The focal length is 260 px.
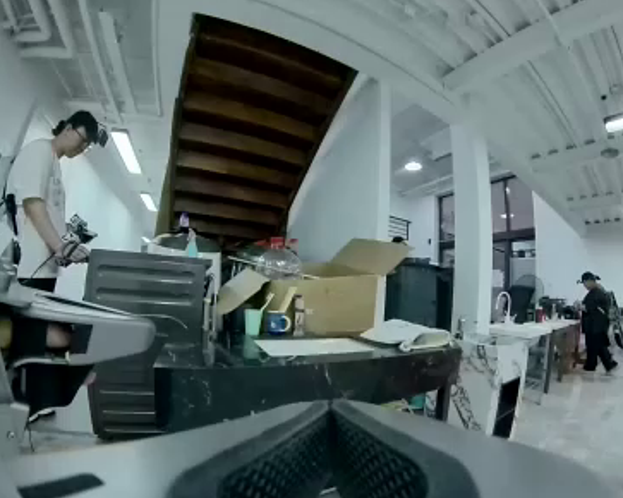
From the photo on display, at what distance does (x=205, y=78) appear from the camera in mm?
1735

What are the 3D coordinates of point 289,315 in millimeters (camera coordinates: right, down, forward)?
(-97, 280, 1074)

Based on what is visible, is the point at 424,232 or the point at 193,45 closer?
the point at 193,45

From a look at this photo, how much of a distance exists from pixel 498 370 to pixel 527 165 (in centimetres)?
292.9

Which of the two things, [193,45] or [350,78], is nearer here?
[193,45]

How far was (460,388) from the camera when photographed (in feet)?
3.940

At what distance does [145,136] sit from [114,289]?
2.598 metres

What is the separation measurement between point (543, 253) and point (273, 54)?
18.430 feet

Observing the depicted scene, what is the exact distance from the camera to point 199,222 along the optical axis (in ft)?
9.270

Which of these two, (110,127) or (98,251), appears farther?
(110,127)

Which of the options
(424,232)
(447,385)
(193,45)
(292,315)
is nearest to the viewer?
(447,385)

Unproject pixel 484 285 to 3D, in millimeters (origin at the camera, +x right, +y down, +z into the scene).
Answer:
(1342, 269, 1742)

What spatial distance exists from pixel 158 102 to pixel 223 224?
1.432 m

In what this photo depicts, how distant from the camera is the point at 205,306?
42.89 inches

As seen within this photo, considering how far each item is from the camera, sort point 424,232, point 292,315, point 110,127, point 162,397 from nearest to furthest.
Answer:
point 162,397
point 292,315
point 110,127
point 424,232

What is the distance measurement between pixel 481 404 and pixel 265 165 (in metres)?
2.597

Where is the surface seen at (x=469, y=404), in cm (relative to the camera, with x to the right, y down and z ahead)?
(86.7, 85.2, 112.9)

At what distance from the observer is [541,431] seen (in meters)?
1.312

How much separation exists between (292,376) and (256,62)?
211.5cm

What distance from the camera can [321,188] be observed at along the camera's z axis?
2.482 meters

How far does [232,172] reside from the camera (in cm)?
239.8

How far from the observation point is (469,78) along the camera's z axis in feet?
5.375

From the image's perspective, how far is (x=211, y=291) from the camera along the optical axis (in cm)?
112.7
